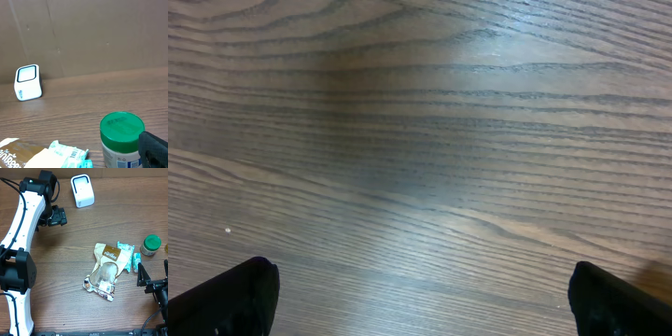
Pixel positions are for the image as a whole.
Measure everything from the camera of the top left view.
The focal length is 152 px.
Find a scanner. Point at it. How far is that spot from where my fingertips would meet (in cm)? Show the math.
Where the fingertips would meet: at (65, 139), depth ≈ 9.5 cm
Scanner: at (28, 82), depth ≈ 51.9 cm
Forward = object depth − fingertip depth = 51.9 − 9.5 = 42.4 cm
Right of the fingertips ≈ -12.7 cm
Down from the fingertips ≈ -3.7 cm
Distance = √(forward² + right² + down²) = √(42.4² + (-12.7)² + (-3.7)²) = 44.4 cm
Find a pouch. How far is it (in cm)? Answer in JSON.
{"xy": [18, 156], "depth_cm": 23.9}
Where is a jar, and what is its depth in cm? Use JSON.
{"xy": [121, 139], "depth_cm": 20.2}
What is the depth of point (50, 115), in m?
0.427
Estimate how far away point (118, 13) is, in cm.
50.9
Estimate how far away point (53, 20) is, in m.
0.560
